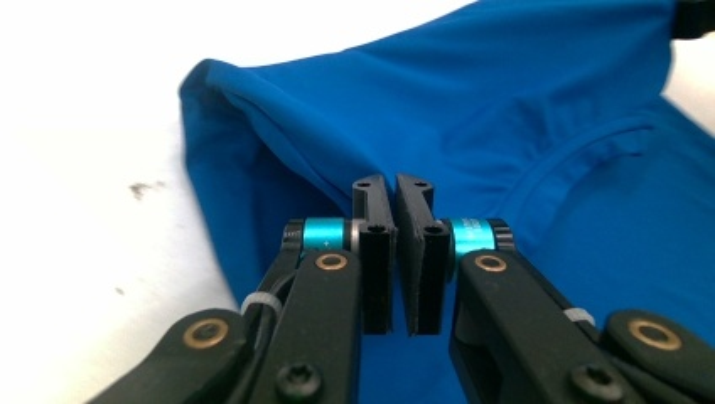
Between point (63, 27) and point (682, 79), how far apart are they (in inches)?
17.39

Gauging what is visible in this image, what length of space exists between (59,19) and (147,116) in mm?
81

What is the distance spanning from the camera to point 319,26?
23.5 centimetres

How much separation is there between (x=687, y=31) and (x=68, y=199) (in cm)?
35.6

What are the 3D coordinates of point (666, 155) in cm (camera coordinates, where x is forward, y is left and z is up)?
(24.7, -21.1, 3.2)

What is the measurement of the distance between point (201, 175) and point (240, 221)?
30mm

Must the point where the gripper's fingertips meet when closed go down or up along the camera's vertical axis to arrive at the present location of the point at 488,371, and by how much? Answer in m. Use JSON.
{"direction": "down", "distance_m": 0.031}

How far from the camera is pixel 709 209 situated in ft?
0.751

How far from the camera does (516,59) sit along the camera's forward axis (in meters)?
0.212

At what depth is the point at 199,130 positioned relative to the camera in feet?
0.540

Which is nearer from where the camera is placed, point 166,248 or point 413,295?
point 413,295

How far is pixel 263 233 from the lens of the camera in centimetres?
15.2

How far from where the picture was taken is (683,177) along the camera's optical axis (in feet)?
0.788

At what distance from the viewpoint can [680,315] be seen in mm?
186

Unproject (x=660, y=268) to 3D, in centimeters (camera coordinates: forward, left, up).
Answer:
(19.8, -16.5, -3.6)

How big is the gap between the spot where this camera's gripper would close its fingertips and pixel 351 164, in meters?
0.036

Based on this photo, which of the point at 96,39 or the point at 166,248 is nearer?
the point at 166,248

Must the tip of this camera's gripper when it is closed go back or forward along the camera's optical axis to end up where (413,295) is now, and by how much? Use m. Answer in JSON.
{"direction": "back", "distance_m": 0.022}

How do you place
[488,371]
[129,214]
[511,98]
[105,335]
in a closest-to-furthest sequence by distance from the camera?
[488,371]
[105,335]
[129,214]
[511,98]

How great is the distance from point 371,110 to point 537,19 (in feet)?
0.391

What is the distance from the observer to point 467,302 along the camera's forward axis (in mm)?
71

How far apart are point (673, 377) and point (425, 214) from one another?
53 millimetres

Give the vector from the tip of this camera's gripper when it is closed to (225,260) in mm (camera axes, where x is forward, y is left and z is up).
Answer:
(32, 62, -21)

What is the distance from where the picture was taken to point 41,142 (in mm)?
157

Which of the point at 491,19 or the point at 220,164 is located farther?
the point at 491,19

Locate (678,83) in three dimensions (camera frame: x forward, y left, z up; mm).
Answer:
(301, -266, 99)

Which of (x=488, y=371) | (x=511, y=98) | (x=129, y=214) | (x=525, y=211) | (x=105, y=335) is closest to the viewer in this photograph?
(x=488, y=371)
